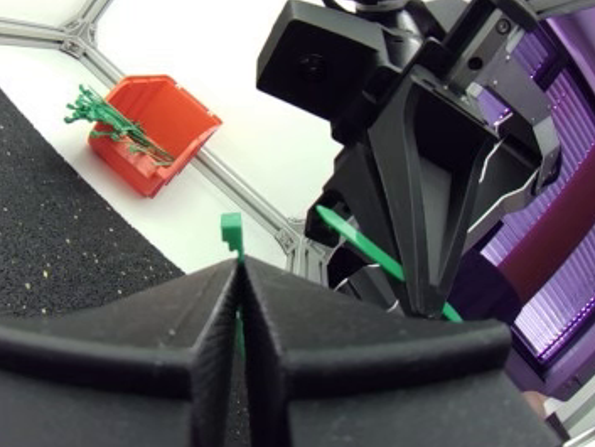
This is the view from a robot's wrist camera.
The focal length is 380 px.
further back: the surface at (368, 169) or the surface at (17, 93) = surface at (17, 93)
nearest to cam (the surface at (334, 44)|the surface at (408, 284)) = surface at (408, 284)
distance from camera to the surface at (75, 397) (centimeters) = 3.6
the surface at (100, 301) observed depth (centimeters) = 31.7
